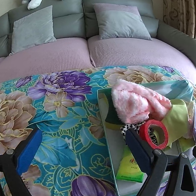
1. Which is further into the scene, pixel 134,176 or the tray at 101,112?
The tray at 101,112 is further away.
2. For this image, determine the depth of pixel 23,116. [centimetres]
The depth is 23 cm.
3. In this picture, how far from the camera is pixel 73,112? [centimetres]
Maybe 25 cm.
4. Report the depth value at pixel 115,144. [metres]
I'd estimate 0.19 m.
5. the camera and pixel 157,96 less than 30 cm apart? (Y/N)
Y
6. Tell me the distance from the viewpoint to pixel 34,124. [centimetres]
The depth is 22 cm.
